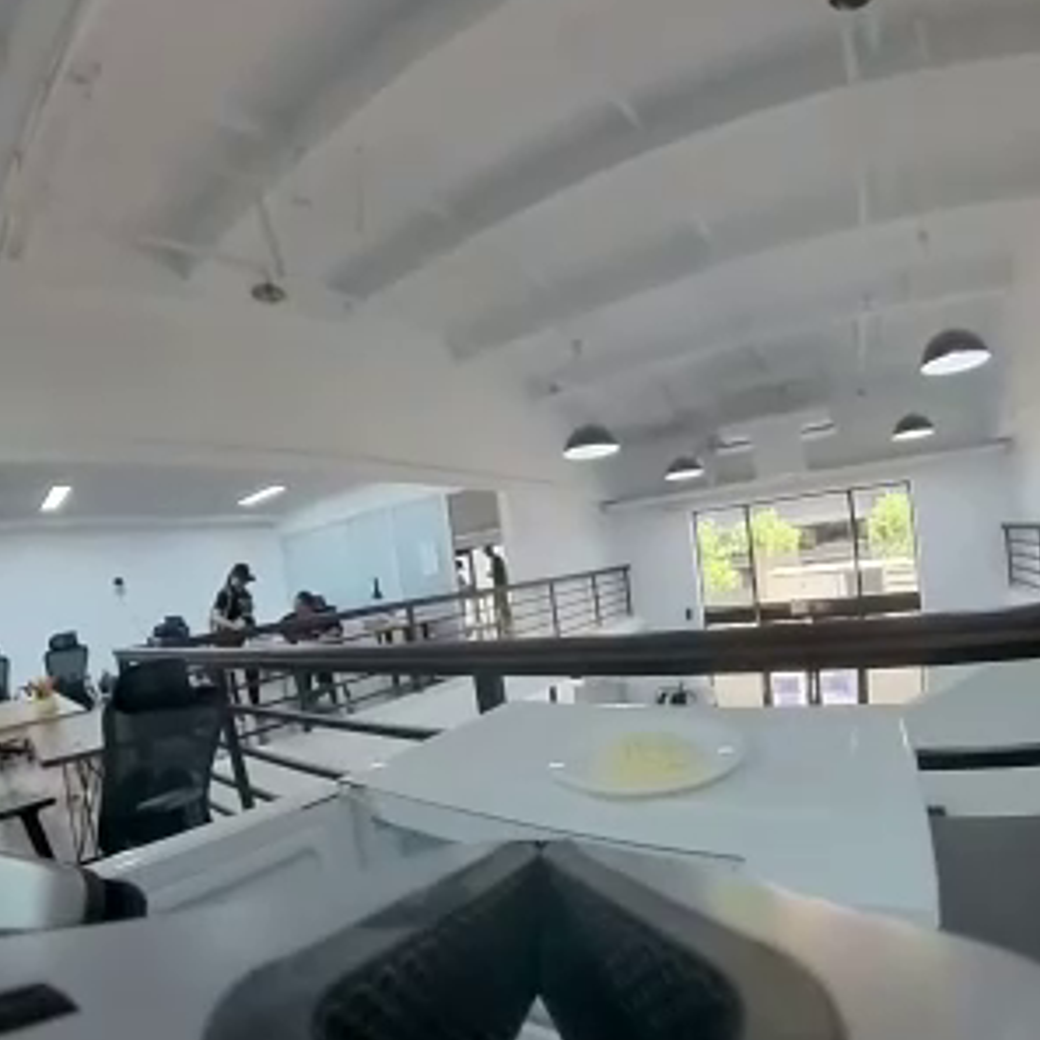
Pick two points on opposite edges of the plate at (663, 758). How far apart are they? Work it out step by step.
Real span ≈ 12.6 cm
Opposite edges: (579, 758), (740, 758)
Span in the image = 740 - 579 = 161 px
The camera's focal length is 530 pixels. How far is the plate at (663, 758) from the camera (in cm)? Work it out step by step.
Depth = focal length * real span / span in the image = 530 * 12.6 / 161 = 41.5 cm
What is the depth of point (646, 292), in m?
4.311
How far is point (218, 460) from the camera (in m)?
3.520
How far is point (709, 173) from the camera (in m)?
3.051
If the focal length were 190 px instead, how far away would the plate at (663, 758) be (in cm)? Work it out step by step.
Depth = focal length * real span / span in the image = 190 * 12.6 / 161 = 14.9 cm
